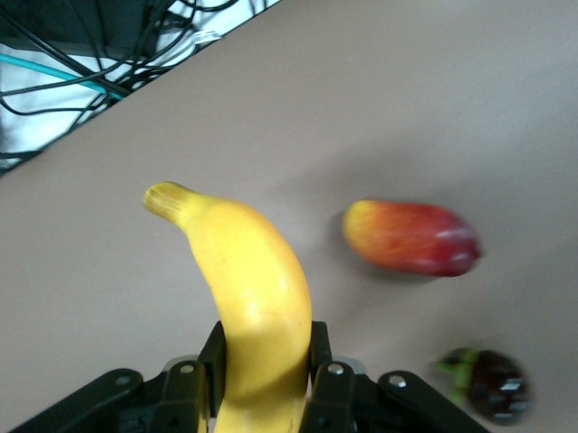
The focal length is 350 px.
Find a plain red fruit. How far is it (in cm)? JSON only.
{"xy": [414, 238], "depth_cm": 29.6}
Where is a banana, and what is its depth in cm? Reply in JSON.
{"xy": [254, 274], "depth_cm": 13.1}
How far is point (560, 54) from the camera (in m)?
0.333
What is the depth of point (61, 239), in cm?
39.1
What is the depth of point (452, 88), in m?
0.344
